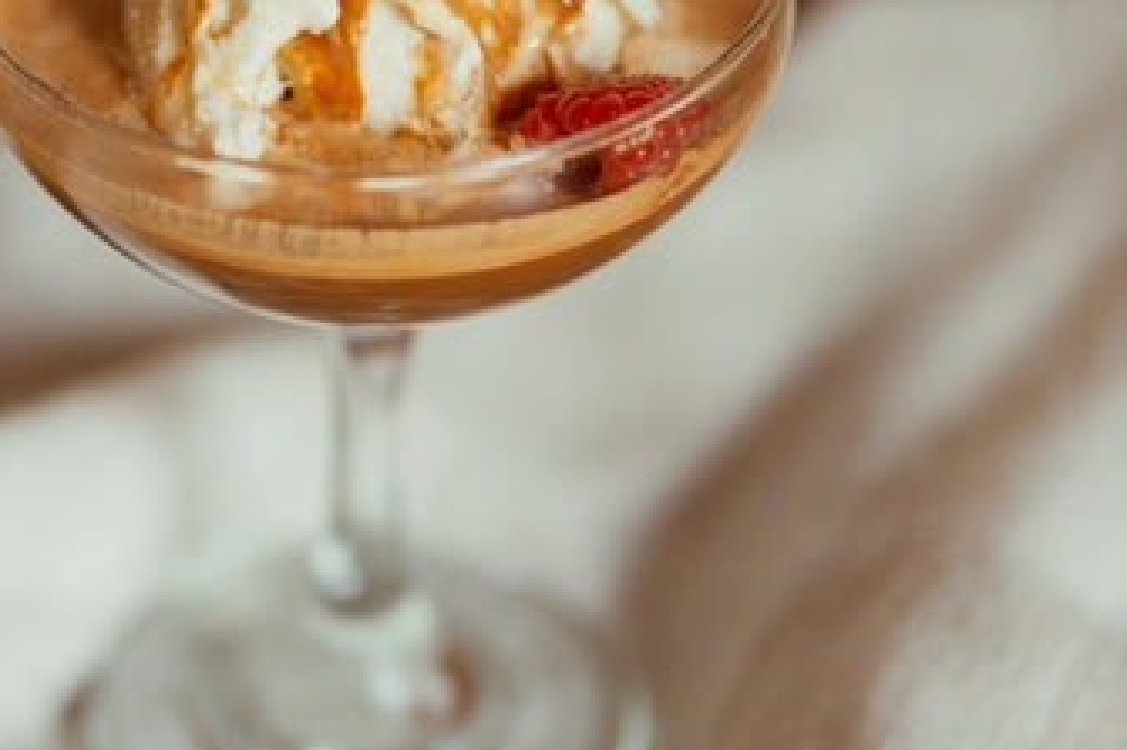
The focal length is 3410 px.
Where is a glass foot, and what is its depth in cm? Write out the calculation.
Location: (365, 741)
Endpoints: (82, 734), (647, 741)
Apparent size = √((647 - 82)² + (741 - 734)²) = 565 px
True size ≈ 7.2 cm
Distance from the camera = focal length × true size / apparent size = 3410 × 7.2 / 565 = 43.5 cm
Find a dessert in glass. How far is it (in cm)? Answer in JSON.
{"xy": [378, 210], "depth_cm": 34.3}
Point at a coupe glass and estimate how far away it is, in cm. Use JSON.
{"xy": [358, 623], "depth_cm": 44.8}
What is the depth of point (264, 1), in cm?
35.0
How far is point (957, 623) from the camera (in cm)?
40.7
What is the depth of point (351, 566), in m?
0.45
